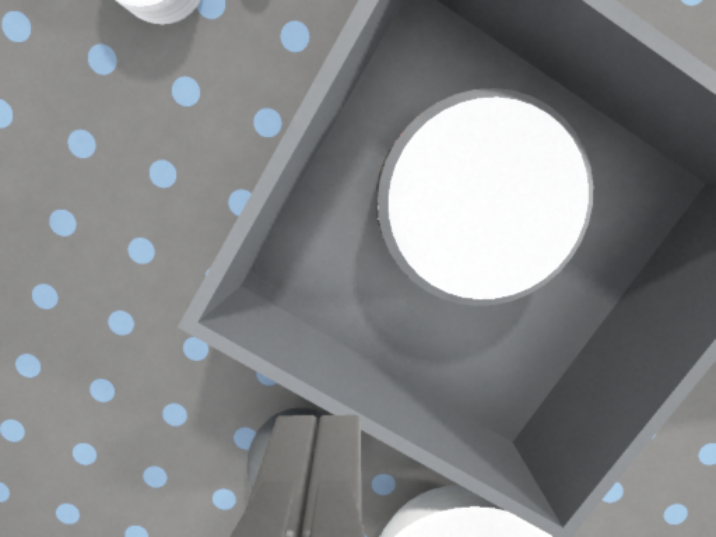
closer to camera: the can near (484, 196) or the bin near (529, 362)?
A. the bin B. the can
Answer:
B
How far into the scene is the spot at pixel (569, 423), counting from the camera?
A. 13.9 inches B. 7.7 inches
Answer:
B
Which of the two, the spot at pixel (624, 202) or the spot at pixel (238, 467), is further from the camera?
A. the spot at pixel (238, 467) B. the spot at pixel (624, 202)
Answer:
A
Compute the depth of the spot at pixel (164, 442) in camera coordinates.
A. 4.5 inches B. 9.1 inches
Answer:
B
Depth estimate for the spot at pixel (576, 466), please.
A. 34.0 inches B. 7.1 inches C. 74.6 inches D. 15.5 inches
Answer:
B
